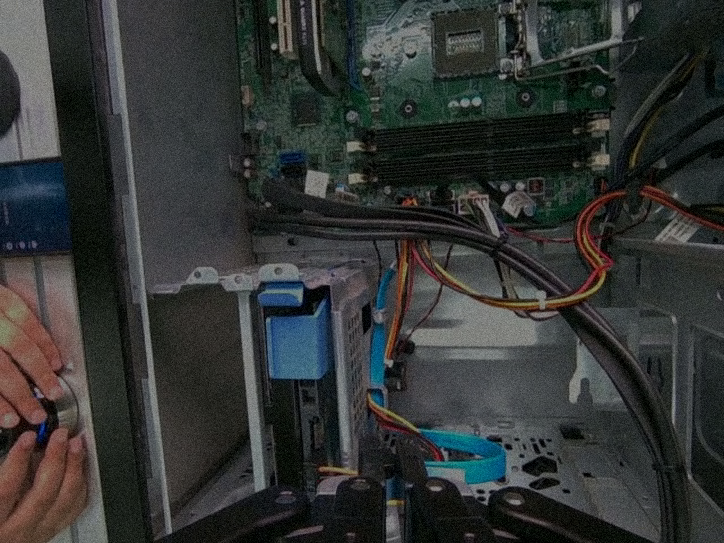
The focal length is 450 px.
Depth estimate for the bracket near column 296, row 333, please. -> around 0.182 meters
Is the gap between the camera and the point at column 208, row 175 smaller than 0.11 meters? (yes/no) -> no
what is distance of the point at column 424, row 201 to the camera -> around 0.301 meters
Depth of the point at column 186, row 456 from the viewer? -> around 0.238 meters
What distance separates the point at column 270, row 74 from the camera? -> around 0.314 meters
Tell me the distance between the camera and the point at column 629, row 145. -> around 0.267 meters
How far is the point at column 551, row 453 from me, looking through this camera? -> around 0.291 meters
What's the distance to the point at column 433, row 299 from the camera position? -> around 0.328 meters
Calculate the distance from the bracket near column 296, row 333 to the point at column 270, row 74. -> around 0.215 meters
